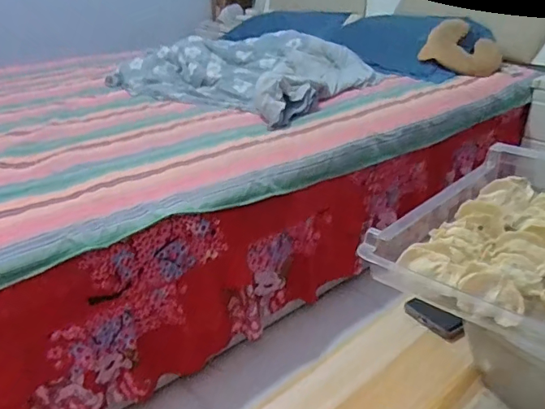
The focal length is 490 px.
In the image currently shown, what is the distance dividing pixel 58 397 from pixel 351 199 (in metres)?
0.89

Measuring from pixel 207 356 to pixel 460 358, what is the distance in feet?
2.53

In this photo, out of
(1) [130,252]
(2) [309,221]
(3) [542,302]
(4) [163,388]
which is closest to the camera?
(3) [542,302]

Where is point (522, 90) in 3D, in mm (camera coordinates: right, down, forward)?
(956, -435, 1894)

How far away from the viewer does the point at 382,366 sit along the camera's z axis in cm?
57.4

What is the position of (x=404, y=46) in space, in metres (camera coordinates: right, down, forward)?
(0.608, -0.729, 2.284)

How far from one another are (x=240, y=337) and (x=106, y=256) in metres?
0.46

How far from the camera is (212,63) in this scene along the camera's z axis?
6.077 feet

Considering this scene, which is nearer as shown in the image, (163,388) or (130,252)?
(130,252)

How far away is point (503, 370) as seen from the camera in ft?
1.67

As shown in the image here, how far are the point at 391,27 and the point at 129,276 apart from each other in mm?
2058

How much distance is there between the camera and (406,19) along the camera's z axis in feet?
8.46

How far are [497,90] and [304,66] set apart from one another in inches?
28.49

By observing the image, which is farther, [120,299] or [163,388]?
[163,388]

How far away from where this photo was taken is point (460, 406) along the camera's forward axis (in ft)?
1.69

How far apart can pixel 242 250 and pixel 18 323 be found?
0.50m

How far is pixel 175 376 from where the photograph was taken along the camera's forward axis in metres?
1.20

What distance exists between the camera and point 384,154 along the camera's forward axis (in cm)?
144.4

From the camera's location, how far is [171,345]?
1123mm

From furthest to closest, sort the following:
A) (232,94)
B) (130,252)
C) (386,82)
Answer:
(386,82)
(232,94)
(130,252)

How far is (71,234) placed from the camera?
924 millimetres

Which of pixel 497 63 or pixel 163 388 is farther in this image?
pixel 497 63

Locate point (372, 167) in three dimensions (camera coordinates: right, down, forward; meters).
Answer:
(0.292, -0.109, 1.441)
